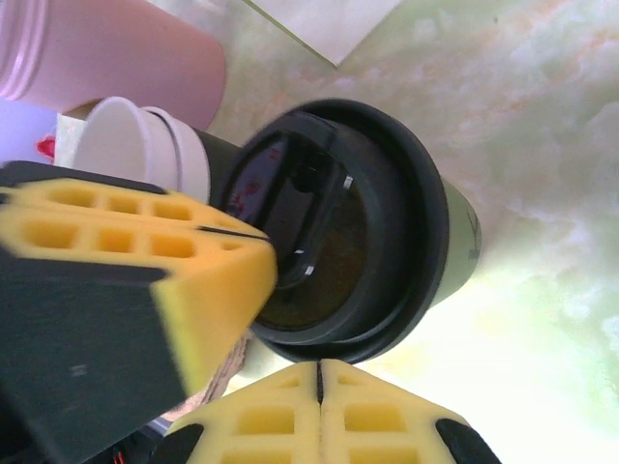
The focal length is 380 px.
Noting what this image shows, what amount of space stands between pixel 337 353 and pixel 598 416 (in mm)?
133

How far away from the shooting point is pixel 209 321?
0.279 feet

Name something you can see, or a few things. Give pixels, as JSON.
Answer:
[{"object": "coffee", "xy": [459, 232]}]

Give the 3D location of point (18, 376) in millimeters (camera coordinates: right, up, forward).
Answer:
(-54, -27, 69)

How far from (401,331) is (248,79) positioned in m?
0.271

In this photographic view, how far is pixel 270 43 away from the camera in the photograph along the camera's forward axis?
11.79 inches

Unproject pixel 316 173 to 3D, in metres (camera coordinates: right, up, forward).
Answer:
(0.001, 0.018, 0.112)

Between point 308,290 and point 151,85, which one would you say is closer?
point 308,290

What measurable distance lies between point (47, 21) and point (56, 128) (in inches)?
16.81

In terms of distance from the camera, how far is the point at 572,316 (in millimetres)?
170

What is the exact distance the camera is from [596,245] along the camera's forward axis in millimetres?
166

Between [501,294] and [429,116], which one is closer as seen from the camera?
[501,294]

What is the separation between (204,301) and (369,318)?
48 millimetres

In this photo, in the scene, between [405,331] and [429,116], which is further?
[429,116]

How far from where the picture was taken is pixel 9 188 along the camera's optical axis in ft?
0.279

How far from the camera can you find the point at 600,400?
163 millimetres

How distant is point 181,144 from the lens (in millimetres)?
178

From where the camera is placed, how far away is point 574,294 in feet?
0.559
